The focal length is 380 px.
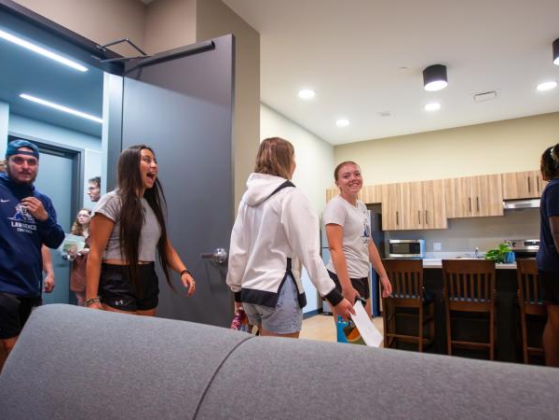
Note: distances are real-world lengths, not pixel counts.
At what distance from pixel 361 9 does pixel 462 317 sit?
102 inches

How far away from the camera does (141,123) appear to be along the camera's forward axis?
7.94ft

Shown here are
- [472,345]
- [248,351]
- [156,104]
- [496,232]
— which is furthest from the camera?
[496,232]

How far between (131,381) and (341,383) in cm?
45

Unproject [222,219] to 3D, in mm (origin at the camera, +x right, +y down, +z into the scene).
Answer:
(-314, 54, 2073)

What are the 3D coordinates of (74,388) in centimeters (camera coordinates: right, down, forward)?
(-45, 40, 84)

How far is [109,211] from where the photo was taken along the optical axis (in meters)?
1.59

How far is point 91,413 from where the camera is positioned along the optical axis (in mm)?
788

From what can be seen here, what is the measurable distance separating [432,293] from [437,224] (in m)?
2.82

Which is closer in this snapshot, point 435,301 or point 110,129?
point 110,129

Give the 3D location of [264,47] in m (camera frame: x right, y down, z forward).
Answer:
(-0.14, -1.53, 3.57)

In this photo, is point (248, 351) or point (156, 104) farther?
point (156, 104)

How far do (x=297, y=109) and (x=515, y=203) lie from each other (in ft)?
10.7

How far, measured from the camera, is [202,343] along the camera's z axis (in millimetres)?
804

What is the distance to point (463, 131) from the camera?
19.8ft

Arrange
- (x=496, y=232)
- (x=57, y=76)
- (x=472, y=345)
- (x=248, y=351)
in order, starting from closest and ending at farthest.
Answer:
(x=248, y=351) < (x=472, y=345) < (x=57, y=76) < (x=496, y=232)

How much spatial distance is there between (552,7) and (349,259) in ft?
8.71

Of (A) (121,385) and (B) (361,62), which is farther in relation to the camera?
(B) (361,62)

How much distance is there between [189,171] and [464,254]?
499 centimetres

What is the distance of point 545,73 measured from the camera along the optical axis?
4155 mm

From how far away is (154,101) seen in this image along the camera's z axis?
2375mm

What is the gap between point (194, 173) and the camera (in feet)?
7.20

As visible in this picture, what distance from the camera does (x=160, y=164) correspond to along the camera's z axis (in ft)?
7.59
